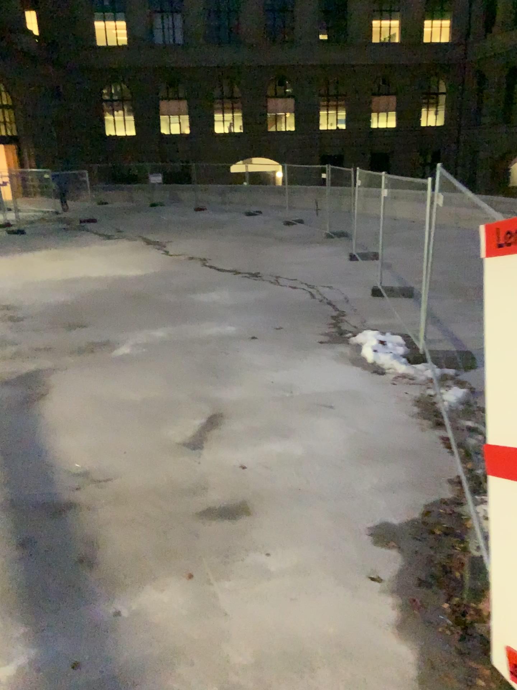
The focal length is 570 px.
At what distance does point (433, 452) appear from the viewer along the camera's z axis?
4.61 meters

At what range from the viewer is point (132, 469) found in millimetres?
4492

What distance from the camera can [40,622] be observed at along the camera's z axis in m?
3.10

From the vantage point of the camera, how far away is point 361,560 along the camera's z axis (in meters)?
3.49

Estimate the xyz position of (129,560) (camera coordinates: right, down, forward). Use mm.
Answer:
(-789, 1374, 3535)

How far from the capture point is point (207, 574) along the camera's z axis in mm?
3424

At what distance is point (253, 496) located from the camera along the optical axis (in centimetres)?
414

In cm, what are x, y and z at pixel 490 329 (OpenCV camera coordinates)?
(107, -4, 264)

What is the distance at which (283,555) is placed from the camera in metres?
3.56

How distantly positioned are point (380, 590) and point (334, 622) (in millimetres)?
362

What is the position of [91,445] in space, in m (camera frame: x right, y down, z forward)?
(-1.41, 0.91, 4.88)

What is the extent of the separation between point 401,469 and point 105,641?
244 centimetres

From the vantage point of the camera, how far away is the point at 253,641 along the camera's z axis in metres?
2.96

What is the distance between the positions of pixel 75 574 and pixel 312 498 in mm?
1644

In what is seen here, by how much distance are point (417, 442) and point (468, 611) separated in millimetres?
1816

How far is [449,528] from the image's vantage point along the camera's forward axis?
3750mm
